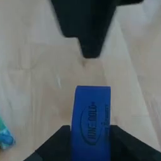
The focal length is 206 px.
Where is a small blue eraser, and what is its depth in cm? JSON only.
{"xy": [91, 127], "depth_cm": 10.5}
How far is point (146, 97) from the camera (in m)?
0.263
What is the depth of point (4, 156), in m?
0.190
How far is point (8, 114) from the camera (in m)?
0.212
